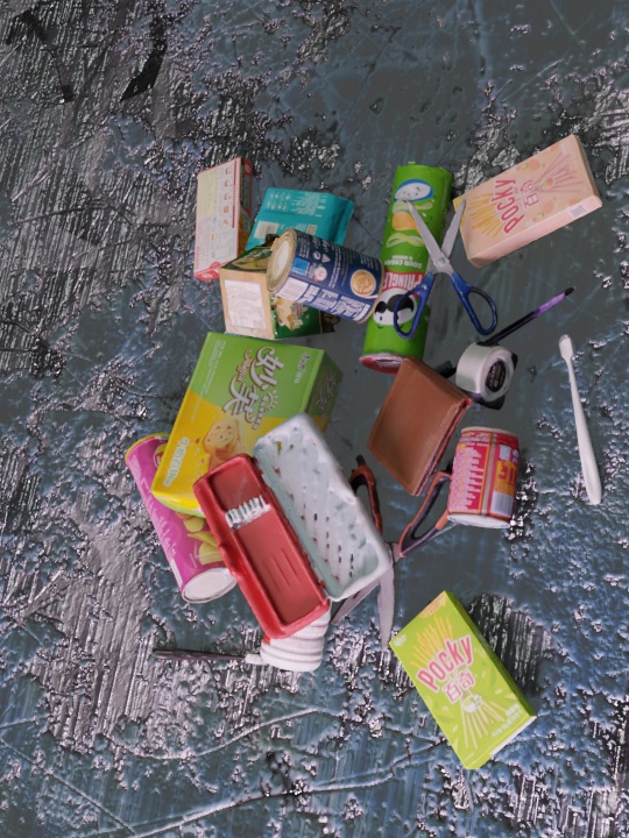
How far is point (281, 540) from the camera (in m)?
1.093
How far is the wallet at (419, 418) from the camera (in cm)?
112.7
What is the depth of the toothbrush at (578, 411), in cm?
107.5
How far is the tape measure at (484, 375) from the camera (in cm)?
111.6
